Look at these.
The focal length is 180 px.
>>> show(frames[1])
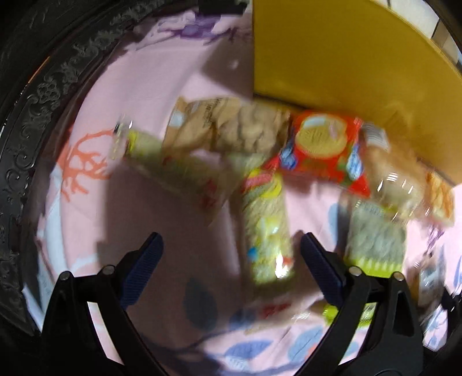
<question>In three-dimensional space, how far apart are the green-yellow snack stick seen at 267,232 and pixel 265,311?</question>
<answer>The distance separating the green-yellow snack stick seen at 267,232 and pixel 265,311 is roughly 5.4 centimetres.</answer>
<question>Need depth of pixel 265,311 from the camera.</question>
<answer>The distance from the camera to pixel 265,311 is 9.0 centimetres.</answer>
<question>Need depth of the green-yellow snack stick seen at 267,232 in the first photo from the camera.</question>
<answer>Along the camera's viewing axis, the green-yellow snack stick seen at 267,232 in the first photo is 9.5 centimetres out.</answer>
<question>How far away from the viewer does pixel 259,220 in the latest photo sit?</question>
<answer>Seen from the camera, pixel 259,220 in the latest photo lies at a depth of 9.8 centimetres.</answer>
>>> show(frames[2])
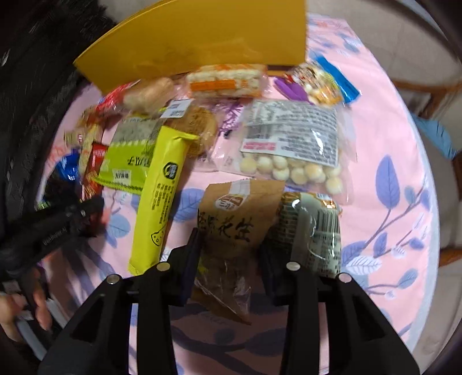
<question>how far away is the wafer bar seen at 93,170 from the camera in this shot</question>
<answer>The camera depth at the wafer bar seen at 93,170 is 16.8 centimetres.</answer>
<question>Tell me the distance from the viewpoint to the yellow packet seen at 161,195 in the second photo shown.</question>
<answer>The z-distance from the camera to the yellow packet seen at 161,195 in the second photo shown is 12.3 centimetres.</answer>
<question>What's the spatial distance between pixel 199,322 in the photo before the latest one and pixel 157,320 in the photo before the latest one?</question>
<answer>The actual distance between pixel 199,322 in the photo before the latest one and pixel 157,320 in the photo before the latest one is close to 3.6 centimetres.</answer>
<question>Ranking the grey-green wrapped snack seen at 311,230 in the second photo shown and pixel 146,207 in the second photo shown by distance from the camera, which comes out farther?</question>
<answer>Measured from the camera, the farther of the grey-green wrapped snack seen at 311,230 in the second photo shown and pixel 146,207 in the second photo shown is pixel 146,207 in the second photo shown.</answer>
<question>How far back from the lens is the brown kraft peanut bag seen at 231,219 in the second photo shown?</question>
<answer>The camera sees the brown kraft peanut bag seen at 231,219 in the second photo shown at a depth of 10.8 centimetres.</answer>
